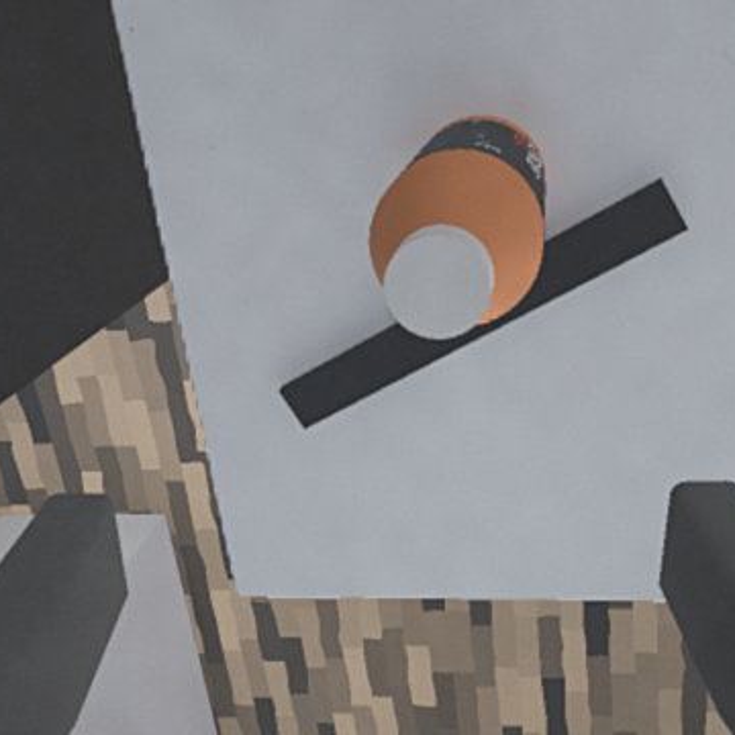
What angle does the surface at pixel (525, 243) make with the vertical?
approx. 26°
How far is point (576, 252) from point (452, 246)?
approx. 16.1 centimetres
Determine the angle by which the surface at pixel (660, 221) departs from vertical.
approx. 90°
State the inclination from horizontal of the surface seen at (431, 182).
approx. 64°
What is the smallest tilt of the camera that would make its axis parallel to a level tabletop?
approx. 65°
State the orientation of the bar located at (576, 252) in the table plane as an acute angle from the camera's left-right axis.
approx. 33°
